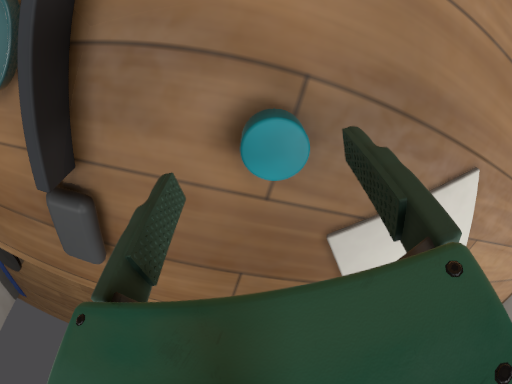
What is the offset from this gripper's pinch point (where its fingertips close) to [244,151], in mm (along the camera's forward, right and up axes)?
(30, -10, 13)

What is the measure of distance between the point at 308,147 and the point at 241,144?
49mm

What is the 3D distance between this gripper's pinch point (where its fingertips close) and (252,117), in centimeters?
5.5

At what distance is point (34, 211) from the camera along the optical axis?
248 mm

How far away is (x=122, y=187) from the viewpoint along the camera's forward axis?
226 mm

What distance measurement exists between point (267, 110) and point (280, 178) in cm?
5.3

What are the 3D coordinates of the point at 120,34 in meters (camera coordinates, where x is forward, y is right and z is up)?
(0.144, -0.106, 0.124)

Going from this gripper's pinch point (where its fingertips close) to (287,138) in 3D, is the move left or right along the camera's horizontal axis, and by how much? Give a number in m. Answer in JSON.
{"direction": "right", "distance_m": 0.021}

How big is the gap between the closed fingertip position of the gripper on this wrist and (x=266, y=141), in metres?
0.033

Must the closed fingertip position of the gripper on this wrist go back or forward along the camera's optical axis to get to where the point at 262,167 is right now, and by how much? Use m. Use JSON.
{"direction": "forward", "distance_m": 0.038}

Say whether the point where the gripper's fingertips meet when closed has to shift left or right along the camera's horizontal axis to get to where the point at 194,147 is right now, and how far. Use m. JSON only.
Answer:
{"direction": "left", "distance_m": 0.054}

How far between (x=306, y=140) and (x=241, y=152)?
1.88 inches

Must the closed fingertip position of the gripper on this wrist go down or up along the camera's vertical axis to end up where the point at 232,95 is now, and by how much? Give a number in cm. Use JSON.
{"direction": "up", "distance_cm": 5.8}

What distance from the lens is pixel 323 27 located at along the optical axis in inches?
5.78

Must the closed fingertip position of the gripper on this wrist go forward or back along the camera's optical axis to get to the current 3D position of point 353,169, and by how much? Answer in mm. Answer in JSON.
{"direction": "back", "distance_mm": 18}

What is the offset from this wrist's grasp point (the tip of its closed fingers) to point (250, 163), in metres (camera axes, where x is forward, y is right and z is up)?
(0.036, -0.005, 0.005)

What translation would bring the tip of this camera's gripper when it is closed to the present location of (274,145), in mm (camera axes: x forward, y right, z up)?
(27, 12, 17)

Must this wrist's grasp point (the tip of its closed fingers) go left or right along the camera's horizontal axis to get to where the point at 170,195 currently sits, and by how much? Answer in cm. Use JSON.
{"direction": "left", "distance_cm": 5.1}

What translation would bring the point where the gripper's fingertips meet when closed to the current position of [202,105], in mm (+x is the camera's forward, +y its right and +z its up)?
(37, -44, 52)

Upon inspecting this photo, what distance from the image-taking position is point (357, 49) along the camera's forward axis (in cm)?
15.5
